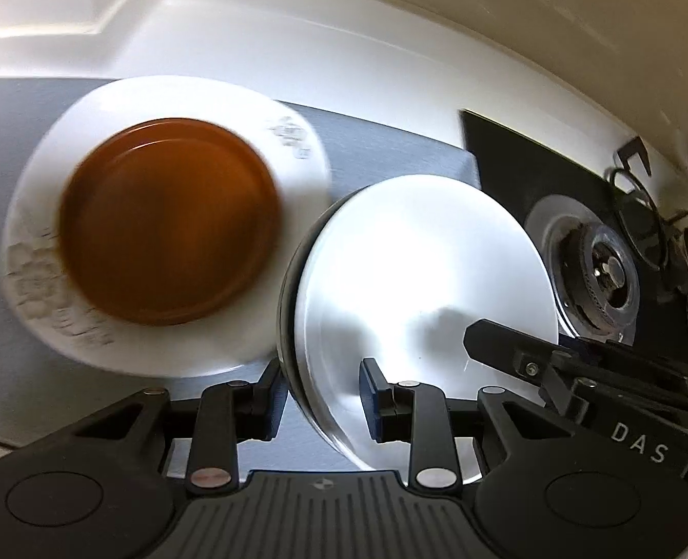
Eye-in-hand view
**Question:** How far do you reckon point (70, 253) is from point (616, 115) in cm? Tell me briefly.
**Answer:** About 68.8 centimetres apart.

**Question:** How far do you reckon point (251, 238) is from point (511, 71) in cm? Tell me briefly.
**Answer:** About 39.5 centimetres apart.

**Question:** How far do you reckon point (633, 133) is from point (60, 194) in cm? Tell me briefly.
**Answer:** About 73.1 centimetres apart.

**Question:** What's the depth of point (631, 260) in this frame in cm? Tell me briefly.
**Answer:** Approximately 35.5 centimetres.

